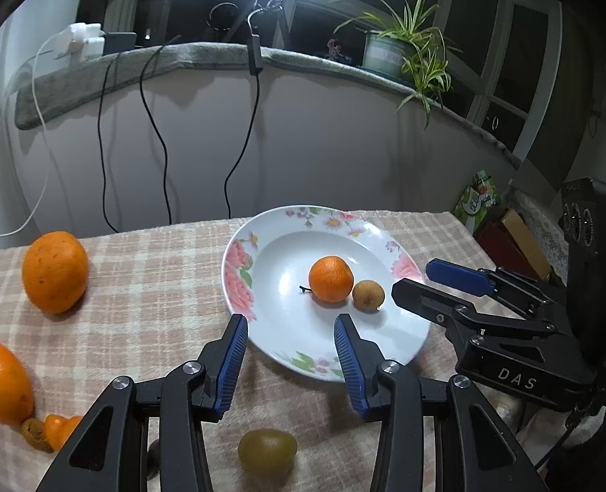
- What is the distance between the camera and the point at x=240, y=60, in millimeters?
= 273
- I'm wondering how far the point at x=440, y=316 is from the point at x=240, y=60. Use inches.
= 15.0
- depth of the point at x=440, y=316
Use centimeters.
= 11.5
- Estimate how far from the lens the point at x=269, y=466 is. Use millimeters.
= 90
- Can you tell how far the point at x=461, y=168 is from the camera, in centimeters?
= 62.0
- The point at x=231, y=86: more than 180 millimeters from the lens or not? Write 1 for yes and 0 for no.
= 1
